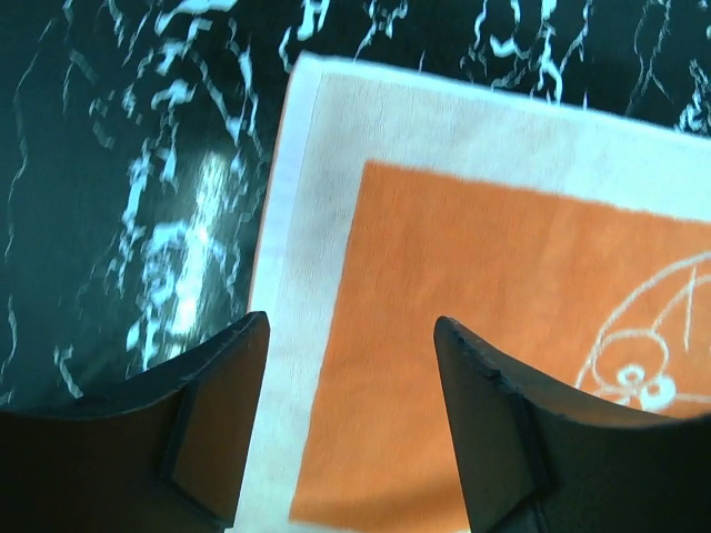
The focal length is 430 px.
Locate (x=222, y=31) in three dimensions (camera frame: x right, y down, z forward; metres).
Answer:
(-0.071, -0.127, 0.228)

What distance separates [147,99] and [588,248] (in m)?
0.276

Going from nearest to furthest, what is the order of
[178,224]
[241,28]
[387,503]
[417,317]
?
[241,28] < [178,224] < [417,317] < [387,503]

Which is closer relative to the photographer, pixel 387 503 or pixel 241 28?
pixel 241 28

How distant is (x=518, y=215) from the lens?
0.266 metres

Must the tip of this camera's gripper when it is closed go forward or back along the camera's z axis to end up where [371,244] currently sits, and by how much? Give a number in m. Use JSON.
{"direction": "forward", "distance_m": 0.111}

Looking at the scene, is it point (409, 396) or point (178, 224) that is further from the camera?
point (409, 396)

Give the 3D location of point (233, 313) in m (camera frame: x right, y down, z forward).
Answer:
(-0.076, 0.026, 0.265)

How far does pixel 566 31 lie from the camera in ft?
0.810

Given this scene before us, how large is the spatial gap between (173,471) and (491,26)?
0.264m

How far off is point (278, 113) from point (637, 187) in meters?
0.226

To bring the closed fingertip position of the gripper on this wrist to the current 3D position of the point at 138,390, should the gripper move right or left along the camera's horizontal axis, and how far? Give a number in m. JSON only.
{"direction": "left", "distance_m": 0.039}

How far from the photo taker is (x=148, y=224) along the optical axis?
24.7cm

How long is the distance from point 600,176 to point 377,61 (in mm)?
154

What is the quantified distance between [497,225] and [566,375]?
120mm

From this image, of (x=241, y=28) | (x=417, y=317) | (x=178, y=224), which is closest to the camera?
(x=241, y=28)

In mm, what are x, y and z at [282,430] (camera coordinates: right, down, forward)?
(-49, 105, 283)

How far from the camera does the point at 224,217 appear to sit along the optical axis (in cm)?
25.1

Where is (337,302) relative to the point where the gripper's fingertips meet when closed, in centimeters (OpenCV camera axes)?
(-1.0, 0.0, 11.7)

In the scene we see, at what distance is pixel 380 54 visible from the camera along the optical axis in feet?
0.784

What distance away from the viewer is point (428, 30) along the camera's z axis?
0.239 metres

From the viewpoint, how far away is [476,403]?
0.104 meters

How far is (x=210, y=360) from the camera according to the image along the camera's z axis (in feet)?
0.321

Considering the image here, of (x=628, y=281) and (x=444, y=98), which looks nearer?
(x=444, y=98)

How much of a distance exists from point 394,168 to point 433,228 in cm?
4.3

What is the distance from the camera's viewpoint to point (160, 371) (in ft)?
0.301

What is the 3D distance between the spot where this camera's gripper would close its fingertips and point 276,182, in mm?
129
